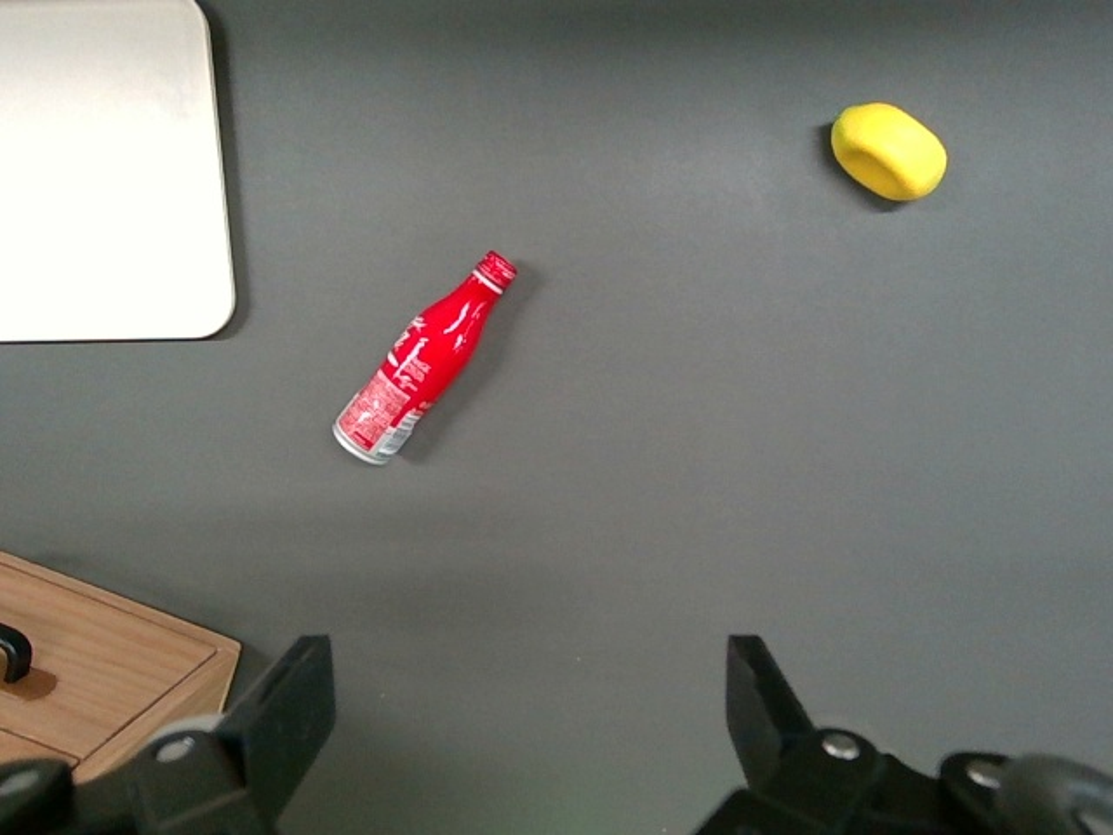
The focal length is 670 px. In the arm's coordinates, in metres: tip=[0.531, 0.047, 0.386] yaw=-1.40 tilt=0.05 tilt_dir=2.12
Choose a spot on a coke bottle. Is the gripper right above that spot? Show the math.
Coke bottle: at (423, 360)
Spot straight below the gripper: (579, 410)
Offset right in the image ≈ -0.115 m
Offset up in the image ≈ 0.046 m
Image right, in the arm's axes = (cos(yaw), sin(yaw)) = (cos(-1.40), sin(-1.40)) = (0.170, -0.985)
Image up, in the arm's axes = (-sin(yaw), cos(yaw)) = (0.985, 0.170)
Move = offset right × image right + offset up × image up = -0.115 × (0.170, -0.985) + 0.046 × (0.985, 0.170) = (0.026, 0.121) m
New position = tip + move = (0.531, 0.047) + (0.026, 0.121) = (0.557, 0.168) m
Length of the move = √(0.026² + 0.121²) = 0.124 m
Lined up (within 0.02 m)? 0.124 ≥ 0.02, so no
